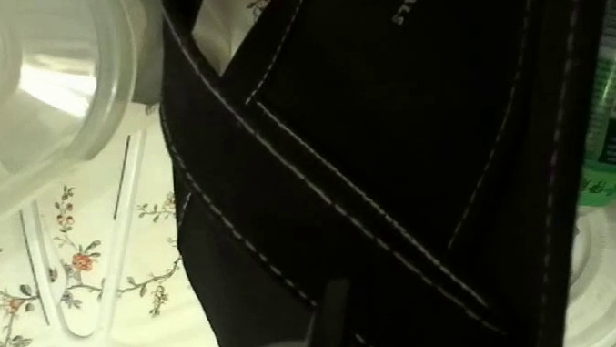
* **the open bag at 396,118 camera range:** 0.289 m
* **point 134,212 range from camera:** 0.498 m
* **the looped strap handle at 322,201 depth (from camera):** 0.190 m
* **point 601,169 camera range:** 0.309 m
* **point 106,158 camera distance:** 0.496 m
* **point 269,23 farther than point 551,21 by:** 0.262 m
